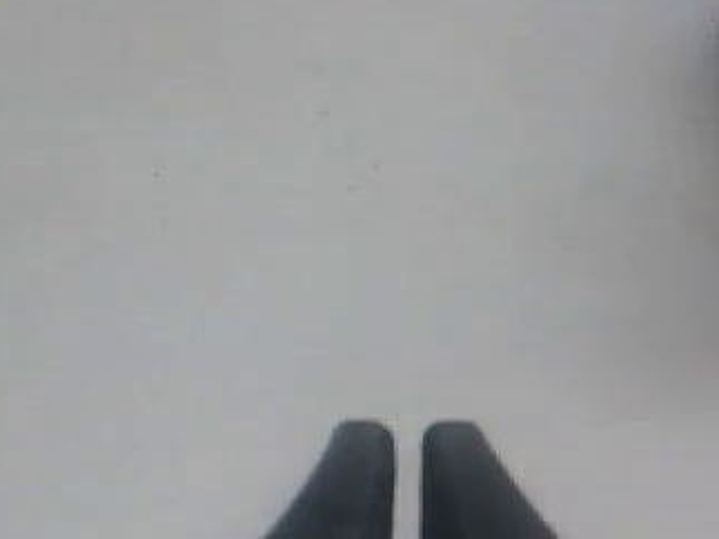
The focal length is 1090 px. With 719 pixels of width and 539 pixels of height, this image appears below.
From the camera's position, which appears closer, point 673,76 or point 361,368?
point 361,368

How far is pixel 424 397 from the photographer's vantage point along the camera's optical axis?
353 millimetres

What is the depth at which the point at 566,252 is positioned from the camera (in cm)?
39.3

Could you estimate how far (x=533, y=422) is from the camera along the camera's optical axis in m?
0.359

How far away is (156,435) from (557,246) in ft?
0.517

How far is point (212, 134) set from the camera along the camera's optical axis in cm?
37.9

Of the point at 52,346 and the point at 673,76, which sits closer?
the point at 52,346

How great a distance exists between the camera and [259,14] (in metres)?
0.407

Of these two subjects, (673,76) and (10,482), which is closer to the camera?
(10,482)

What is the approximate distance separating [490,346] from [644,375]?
5.7 cm

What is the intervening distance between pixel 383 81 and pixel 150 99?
86 millimetres

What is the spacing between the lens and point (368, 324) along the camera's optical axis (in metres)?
0.361

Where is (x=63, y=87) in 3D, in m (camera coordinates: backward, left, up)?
(-0.373, 0.098, 0.060)

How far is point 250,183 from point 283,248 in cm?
2.6

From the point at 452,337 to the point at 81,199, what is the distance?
5.05 inches

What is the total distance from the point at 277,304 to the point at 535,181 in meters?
0.113

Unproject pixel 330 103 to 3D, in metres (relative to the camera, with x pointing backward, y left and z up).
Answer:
(-0.397, 0.010, 0.060)

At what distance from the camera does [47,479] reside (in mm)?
313

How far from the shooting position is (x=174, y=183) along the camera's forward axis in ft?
1.204

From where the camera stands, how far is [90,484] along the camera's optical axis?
0.316 meters

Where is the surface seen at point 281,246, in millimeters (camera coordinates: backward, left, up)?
(-366, 26, 8)
